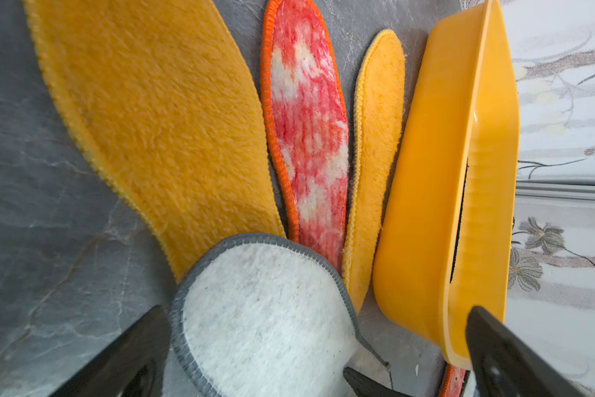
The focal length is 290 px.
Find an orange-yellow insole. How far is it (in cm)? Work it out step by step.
Position in the image: (146, 71)
Endpoints: (61, 116), (229, 33)
Span in pixels = sqrt((229 - 61)^2 + (116 - 33)^2) = 187 px
Actual span: about 7.5 cm
Distance = focal length * actual span / span in pixels = 290 * 7.5 / 187 = 11.6 cm
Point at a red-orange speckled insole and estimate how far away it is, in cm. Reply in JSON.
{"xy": [306, 94], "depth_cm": 18.2}
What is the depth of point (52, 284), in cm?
9.9
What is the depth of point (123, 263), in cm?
11.4
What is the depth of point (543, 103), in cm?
59.3
